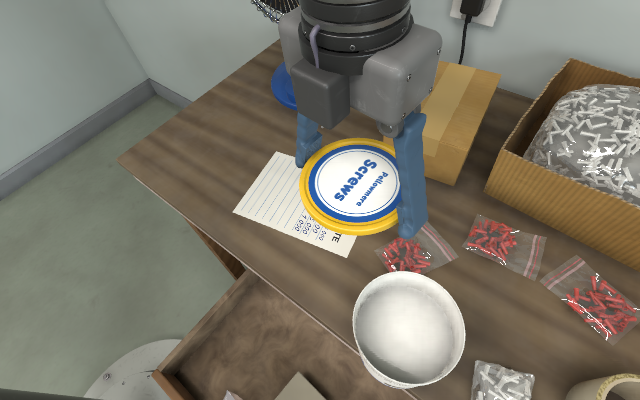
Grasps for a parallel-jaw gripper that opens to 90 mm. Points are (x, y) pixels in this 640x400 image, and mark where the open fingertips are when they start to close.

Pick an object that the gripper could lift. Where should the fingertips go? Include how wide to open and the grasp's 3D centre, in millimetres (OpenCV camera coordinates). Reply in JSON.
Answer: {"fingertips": [[466, 224], [517, 258]], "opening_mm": 80, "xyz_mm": [249, 59, 482]}

